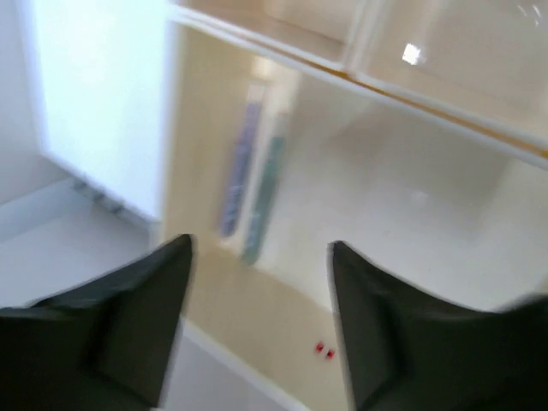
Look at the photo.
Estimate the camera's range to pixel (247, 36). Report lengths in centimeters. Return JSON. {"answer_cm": 11.9}
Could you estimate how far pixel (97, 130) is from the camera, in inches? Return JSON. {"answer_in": 11.7}
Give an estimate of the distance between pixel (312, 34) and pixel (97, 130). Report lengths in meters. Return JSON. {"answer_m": 0.220}
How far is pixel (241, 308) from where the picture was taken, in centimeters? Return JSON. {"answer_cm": 22.2}
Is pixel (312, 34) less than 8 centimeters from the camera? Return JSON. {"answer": false}
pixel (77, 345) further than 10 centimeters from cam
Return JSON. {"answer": false}
